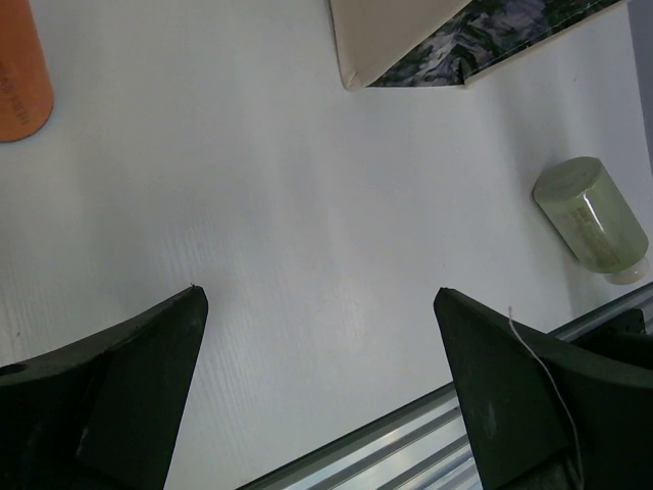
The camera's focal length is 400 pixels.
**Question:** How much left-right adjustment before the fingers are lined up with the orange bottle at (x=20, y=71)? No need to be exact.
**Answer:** 12 cm to the left

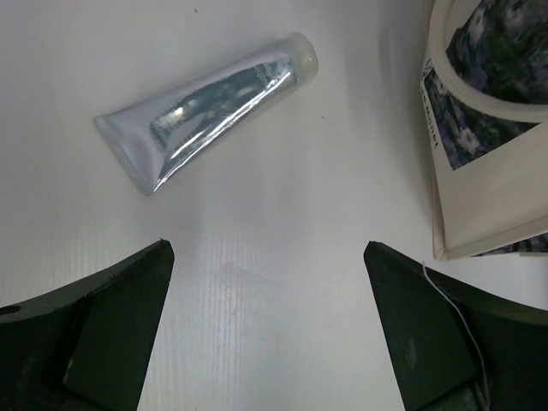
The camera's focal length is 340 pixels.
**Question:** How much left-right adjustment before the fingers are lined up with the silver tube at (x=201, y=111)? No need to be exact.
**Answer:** 6 cm to the left

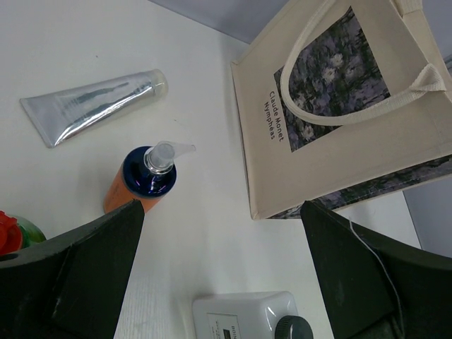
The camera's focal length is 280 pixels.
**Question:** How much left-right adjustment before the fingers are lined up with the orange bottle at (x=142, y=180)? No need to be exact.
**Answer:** 8 cm to the left

